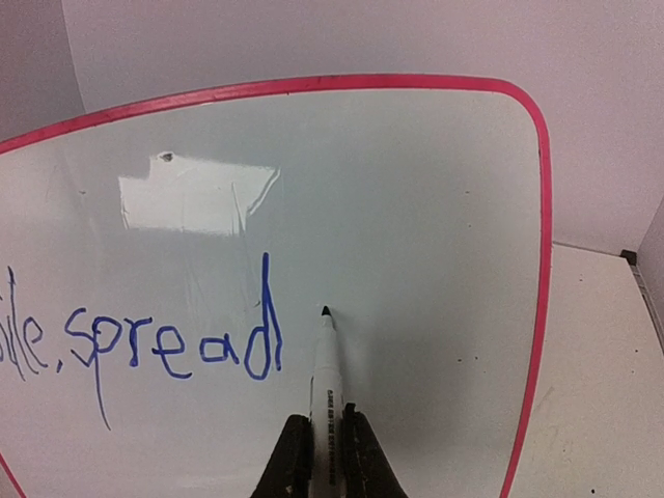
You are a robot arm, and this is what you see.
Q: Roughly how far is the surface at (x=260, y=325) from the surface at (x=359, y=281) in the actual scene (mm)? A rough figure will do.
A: 43 mm
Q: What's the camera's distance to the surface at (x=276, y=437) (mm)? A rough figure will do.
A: 148 mm
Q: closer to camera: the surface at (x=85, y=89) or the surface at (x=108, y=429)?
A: the surface at (x=108, y=429)
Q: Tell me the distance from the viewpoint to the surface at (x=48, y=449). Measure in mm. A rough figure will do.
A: 150 mm
